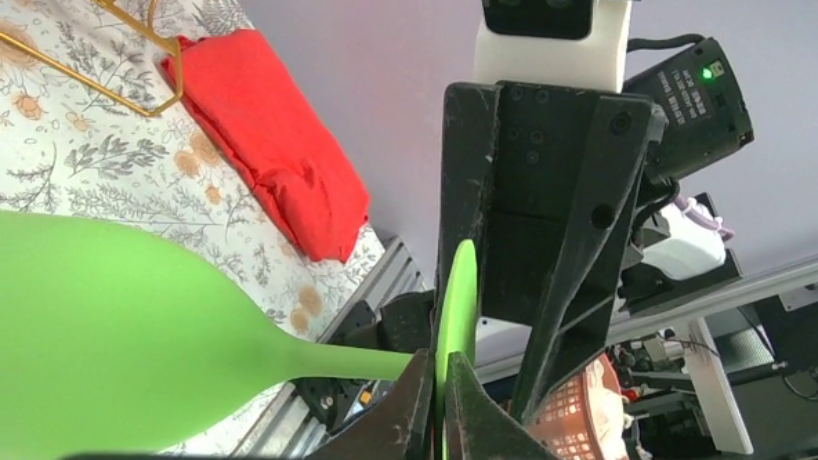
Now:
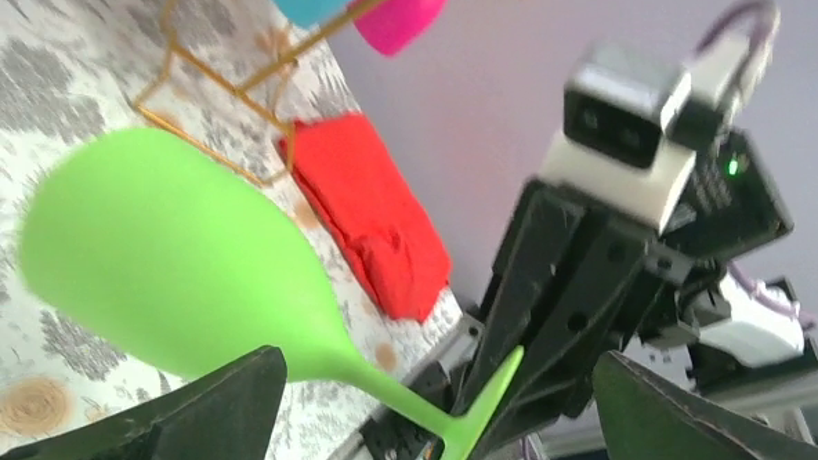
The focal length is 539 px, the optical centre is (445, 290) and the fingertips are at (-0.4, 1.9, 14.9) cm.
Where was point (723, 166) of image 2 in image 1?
[696, 73]
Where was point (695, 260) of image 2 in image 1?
[656, 177]
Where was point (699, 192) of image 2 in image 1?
[672, 101]
